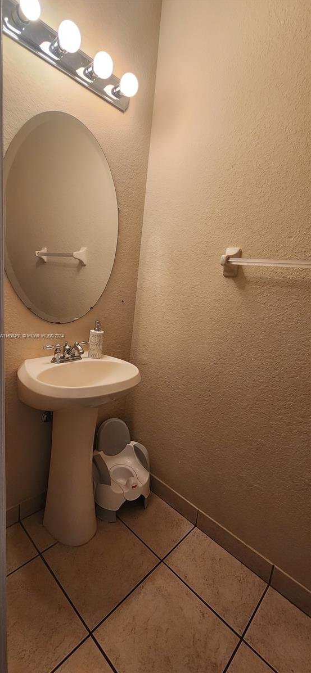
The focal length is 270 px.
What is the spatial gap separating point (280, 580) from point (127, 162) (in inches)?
72.1

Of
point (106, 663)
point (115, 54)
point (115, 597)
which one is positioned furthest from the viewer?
point (115, 54)

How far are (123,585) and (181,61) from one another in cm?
210

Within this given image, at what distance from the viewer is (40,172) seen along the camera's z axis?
3.32 ft

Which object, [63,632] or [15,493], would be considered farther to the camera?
[15,493]

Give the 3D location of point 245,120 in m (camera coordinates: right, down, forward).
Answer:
(0.32, -0.78, 0.98)

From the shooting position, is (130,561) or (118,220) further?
(118,220)

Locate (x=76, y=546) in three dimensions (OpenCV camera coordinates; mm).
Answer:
(-321, 849, 1107)

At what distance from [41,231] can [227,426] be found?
1.07 meters

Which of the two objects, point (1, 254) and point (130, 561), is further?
point (130, 561)

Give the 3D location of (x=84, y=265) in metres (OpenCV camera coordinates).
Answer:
(-0.31, -0.31, 1.20)

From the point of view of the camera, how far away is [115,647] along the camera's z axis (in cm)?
82

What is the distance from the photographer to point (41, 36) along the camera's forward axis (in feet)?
2.95

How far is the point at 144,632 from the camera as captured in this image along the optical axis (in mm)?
866

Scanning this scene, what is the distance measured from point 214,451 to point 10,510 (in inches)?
35.5

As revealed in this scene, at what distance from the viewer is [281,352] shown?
0.96 meters

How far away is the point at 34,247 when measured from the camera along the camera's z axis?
104 cm

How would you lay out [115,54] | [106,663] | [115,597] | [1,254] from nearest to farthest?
[1,254] < [106,663] < [115,597] < [115,54]

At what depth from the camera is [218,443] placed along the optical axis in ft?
3.81

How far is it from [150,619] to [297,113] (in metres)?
1.70

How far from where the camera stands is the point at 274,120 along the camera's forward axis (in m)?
0.91

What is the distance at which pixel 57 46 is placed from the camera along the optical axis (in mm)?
923

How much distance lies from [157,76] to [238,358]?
4.46 feet
